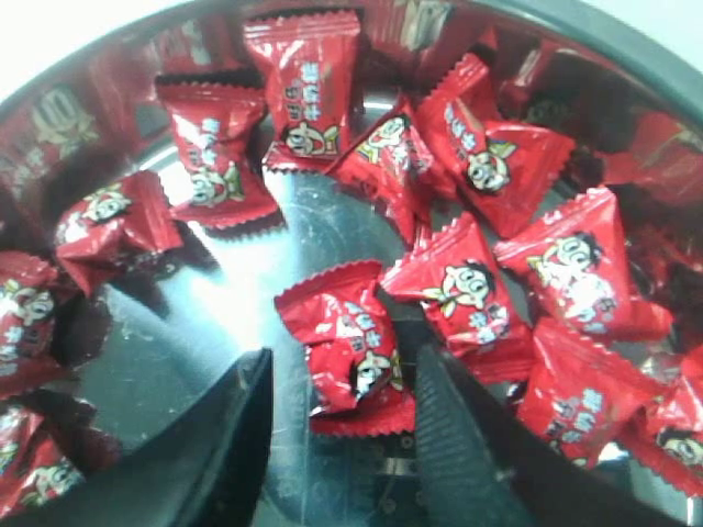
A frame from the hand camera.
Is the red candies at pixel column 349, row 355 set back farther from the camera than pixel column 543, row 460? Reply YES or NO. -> YES.
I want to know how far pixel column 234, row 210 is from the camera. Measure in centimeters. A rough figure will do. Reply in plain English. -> Relative to the camera, pixel column 234, row 210 sits at a depth of 15 cm.
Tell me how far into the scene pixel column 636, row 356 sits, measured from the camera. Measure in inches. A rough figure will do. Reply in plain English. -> In camera coordinates, pixel column 636, row 356 has a depth of 5 in.
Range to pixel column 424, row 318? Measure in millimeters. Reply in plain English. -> The depth of pixel column 424, row 318 is 143 mm.
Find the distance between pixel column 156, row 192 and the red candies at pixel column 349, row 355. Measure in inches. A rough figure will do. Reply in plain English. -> Going straight from pixel column 156, row 192 to the red candies at pixel column 349, row 355 covers 3 in.
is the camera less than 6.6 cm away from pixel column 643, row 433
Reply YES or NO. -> NO.
